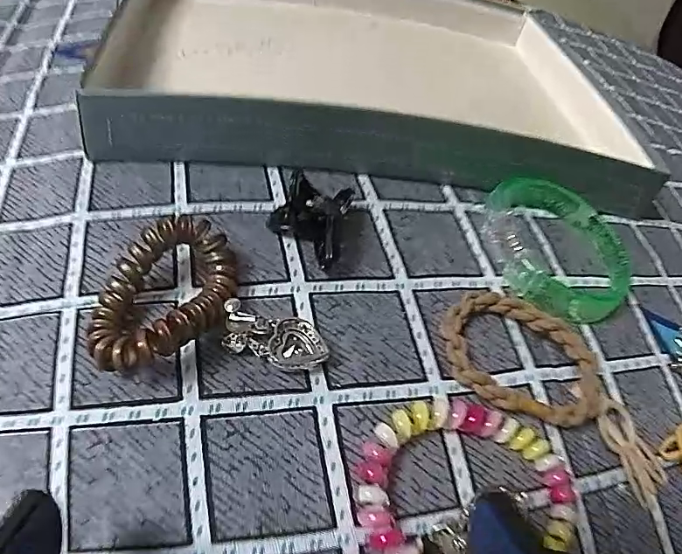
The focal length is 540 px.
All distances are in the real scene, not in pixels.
| measured distance pixel (26, 533) to pixel (540, 113) | 0.346 meters |
| range delta pixel (540, 113) minus pixel (107, 53) | 0.106 meters |
| pixel (611, 475) distance from viewpoint | 0.164 meters |
| pixel (13, 229) to pixel (611, 475) straight line | 0.239 meters |
